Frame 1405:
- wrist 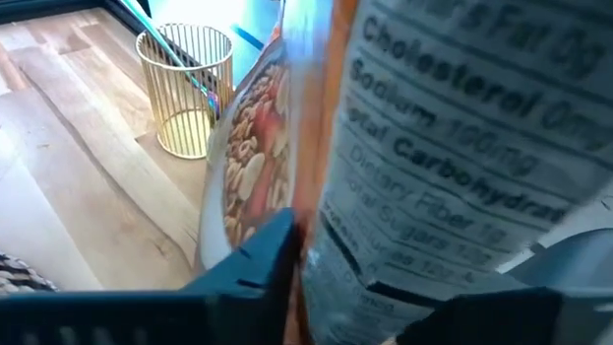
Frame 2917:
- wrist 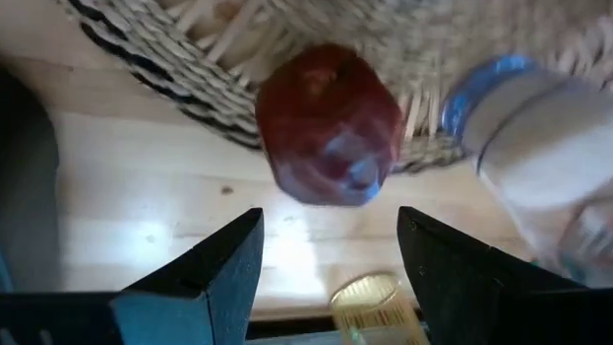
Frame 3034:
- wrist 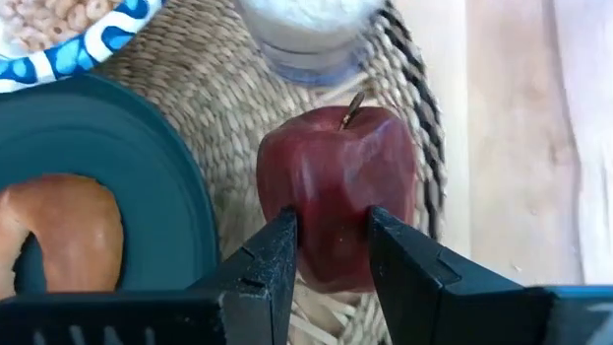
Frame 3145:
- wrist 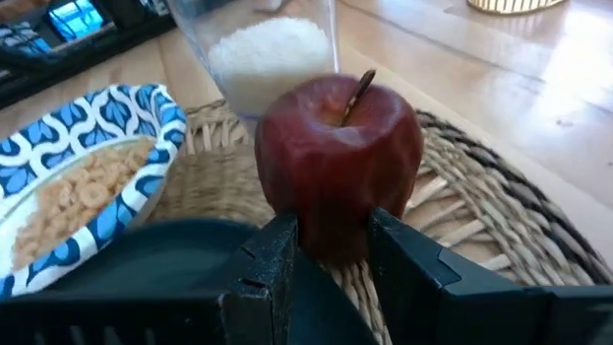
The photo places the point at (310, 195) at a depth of 10.1 centimeters.
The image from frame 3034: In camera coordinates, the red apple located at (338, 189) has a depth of 10.1 centimeters.
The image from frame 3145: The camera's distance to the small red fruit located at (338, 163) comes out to 9.8 centimeters.
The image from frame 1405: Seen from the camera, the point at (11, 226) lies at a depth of 24.8 centimeters.
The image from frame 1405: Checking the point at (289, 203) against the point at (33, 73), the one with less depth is the point at (289, 203).
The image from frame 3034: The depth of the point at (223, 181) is 17.6 centimeters.
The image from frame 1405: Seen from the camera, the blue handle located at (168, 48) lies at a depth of 28.0 centimeters.
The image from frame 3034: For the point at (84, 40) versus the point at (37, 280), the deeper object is the point at (37, 280).
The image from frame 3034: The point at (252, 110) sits 18.2 centimeters from the camera.
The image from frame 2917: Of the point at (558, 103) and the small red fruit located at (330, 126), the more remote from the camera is the point at (558, 103).
